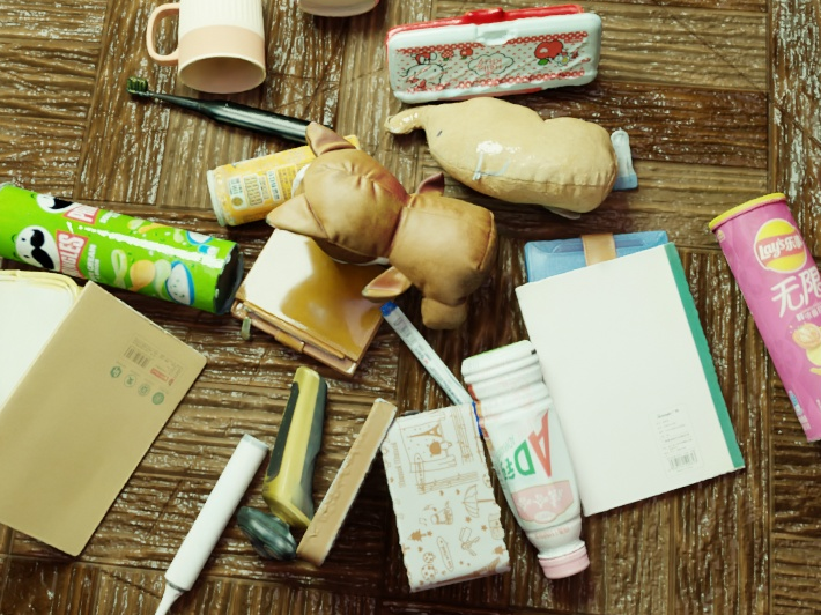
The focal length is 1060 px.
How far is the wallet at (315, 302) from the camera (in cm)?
98.0
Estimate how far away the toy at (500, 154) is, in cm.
97.8
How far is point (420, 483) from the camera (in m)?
0.782
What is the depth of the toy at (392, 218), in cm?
94.0
